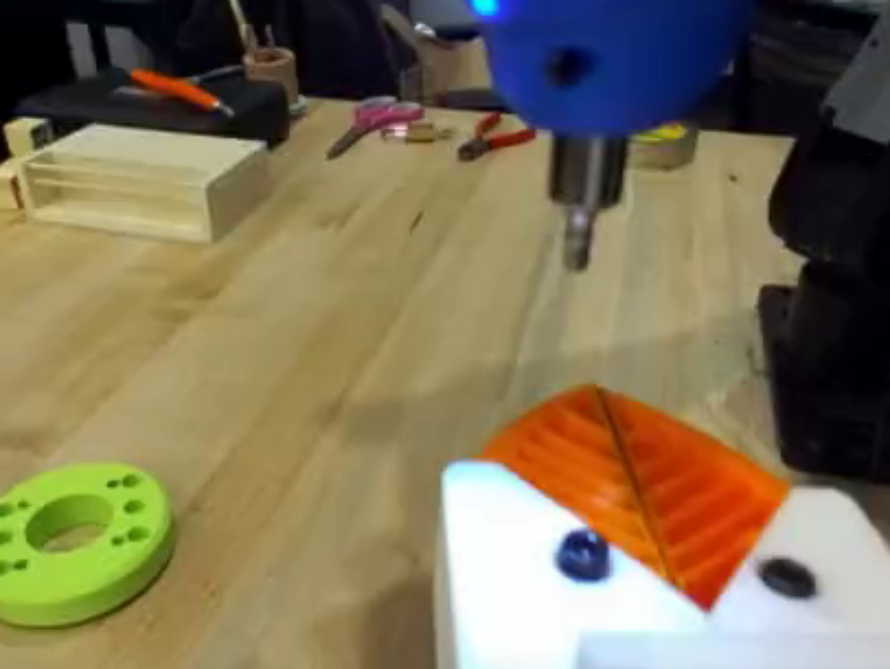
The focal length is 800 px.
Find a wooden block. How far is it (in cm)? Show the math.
Position in the image: (165, 185)
Endpoints: (20, 170), (266, 195)
Span in the image = √((266 − 20)² + (195 − 170)²) = 247 px
Physical span ≈ 21.2 cm
Distance from the camera = focal length × physical span ÷ span in the image = 800 × 21.2 ÷ 247 = 68.7 cm
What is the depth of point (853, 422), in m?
0.44
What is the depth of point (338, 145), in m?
0.86
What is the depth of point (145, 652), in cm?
32.8
